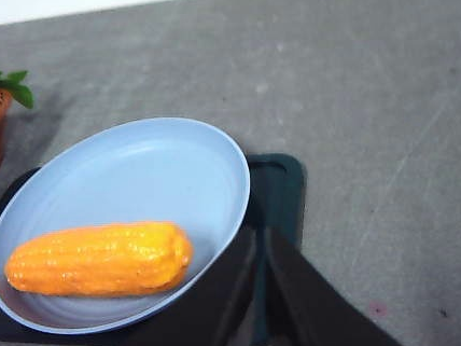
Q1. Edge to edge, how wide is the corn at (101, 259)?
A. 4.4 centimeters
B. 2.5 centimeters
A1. A.

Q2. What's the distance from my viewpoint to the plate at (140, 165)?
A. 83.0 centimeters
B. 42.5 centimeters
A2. B.

